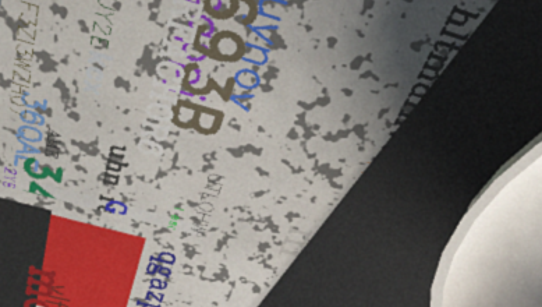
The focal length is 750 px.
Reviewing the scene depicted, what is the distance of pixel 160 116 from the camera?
20.0 centimetres

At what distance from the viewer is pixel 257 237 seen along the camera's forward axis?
0.740ft

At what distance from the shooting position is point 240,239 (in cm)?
22.6

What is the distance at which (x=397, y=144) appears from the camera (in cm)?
20.0

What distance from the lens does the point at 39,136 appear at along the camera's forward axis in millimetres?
207

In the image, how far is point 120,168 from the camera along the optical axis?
21.2cm

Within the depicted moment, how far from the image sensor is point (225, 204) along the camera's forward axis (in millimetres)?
218
